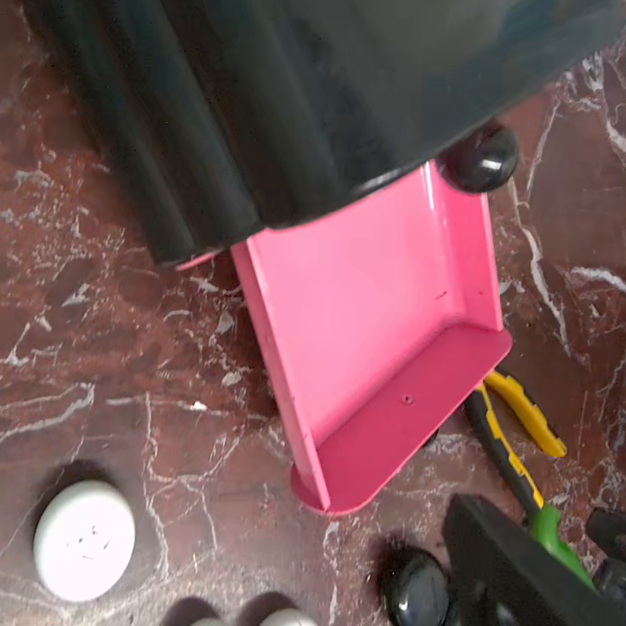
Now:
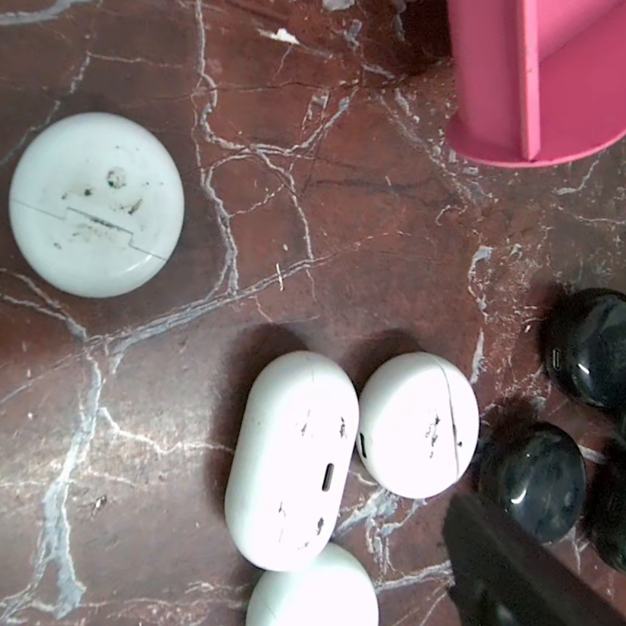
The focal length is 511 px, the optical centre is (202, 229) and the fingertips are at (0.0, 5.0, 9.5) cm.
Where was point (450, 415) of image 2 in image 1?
out of view
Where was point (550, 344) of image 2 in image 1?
[382, 592]
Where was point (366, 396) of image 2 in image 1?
out of view
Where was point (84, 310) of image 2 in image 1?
[72, 605]
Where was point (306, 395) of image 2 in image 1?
out of view
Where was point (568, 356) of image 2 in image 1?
[392, 602]
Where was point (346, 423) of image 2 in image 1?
out of view
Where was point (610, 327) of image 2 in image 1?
[417, 582]
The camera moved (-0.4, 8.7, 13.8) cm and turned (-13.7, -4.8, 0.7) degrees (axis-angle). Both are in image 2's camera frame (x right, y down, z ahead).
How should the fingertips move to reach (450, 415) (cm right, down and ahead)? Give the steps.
In image 1: out of view, so can't triangulate
Depth: about 18.7 cm
Right of the camera: about 9.1 cm
Down from the camera: about 6.4 cm
Offset = (right, down, depth) - fingertips = (9.1, 6.4, 18.7) - (0.0, 5.0, 9.5) = (9.1, 1.4, 9.2) cm
Would closing now pinch that exact spot? no
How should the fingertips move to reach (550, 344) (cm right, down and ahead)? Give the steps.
In image 1: (382, 592)
Lens distortion: small
Without the rotation = (382, 592) rotated by (13.7, 4.8, -0.7) degrees = (409, 438)
Parallax in x = 409 - 550 = -141 px
Pixels from centre = 409 - 202 = 207 px
Depth = (focal length * move right - pixels from centre * move ahead) / parallax = (511 * (-0.4) - 207 * 13.8) / (-141) = (-204.4 - 2856.6) / (-141) = -3061 / (-141) = 21.7 cm
Right of the camera: about 14.8 cm
Down from the camera: about 4.6 cm
Offset = (right, down, depth) - fingertips = (14.8, 4.6, 21.7) - (0.0, 5.0, 9.5) = (14.8, -0.4, 12.2) cm
Would closing now pinch that exact spot? no
